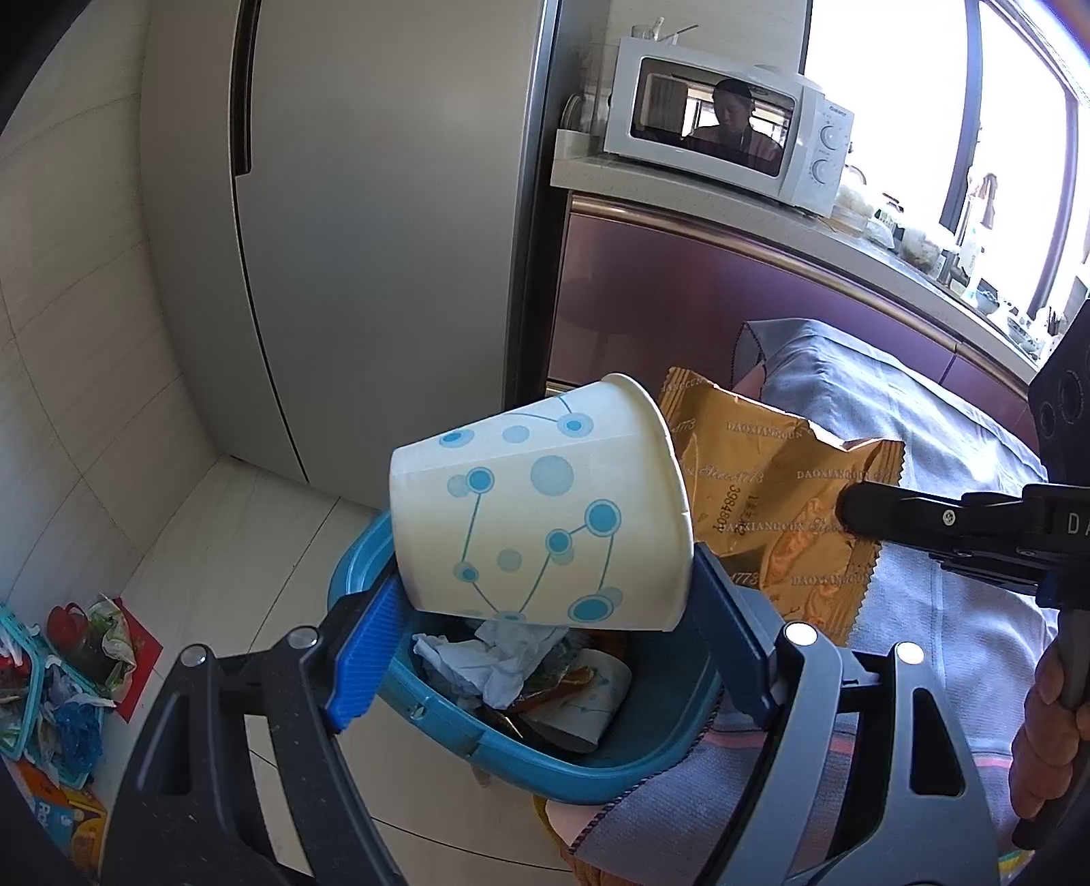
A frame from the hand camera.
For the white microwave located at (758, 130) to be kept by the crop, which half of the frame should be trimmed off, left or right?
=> Left
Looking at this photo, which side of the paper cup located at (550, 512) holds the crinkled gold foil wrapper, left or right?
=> Right
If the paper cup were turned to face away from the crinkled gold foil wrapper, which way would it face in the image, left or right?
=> Left
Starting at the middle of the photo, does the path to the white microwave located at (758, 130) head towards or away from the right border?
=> Towards
